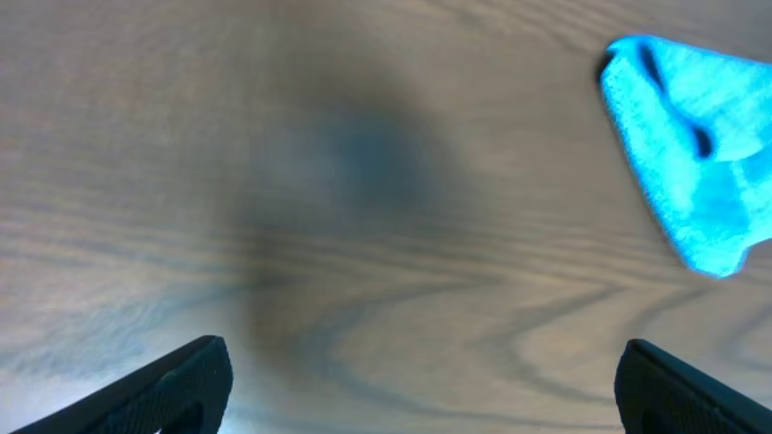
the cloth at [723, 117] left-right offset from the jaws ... right: 10.1 inches
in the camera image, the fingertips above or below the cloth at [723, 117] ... below
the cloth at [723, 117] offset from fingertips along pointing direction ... 11.1 inches
